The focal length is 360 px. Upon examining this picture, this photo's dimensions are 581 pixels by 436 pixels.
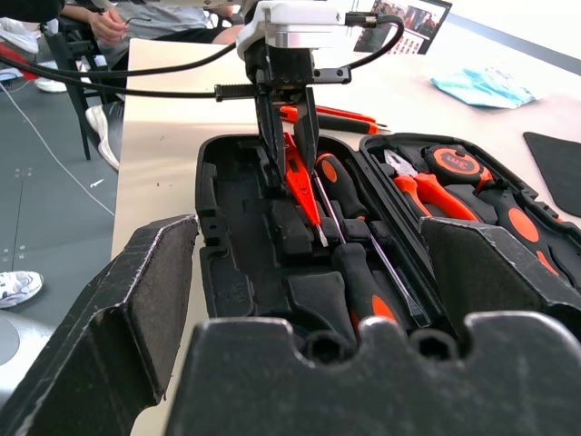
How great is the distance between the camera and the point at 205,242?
0.734 feet

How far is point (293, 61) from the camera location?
24.9cm

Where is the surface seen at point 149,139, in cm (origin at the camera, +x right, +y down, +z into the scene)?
(-13.7, -7.4, 35.5)

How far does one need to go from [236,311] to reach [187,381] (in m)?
0.151

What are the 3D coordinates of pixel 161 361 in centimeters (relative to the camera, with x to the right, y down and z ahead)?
(-2.4, 2.8, 6.8)

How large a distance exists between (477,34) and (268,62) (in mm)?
989

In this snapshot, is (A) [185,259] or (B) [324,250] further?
(B) [324,250]

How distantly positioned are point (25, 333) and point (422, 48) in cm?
103.9

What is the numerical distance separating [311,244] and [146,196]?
0.467 feet

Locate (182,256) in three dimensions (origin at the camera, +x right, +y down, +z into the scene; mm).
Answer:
(-26, 10, 88)

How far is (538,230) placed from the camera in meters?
0.280

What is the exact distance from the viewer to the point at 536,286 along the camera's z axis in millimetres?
59

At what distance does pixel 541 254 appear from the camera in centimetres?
25.6

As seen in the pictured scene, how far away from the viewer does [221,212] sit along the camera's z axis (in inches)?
9.56

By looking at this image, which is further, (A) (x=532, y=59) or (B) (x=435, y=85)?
(A) (x=532, y=59)

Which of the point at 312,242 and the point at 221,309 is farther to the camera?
the point at 312,242

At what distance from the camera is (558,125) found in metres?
0.556

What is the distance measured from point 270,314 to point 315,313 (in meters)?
0.025

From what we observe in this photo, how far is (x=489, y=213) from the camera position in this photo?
292mm

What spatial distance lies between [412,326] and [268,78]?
0.186m

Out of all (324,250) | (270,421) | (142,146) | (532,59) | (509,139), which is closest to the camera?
(270,421)

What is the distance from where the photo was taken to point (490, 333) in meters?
0.049

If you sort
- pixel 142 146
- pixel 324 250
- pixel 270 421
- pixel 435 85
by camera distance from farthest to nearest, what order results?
pixel 435 85 > pixel 142 146 > pixel 324 250 > pixel 270 421
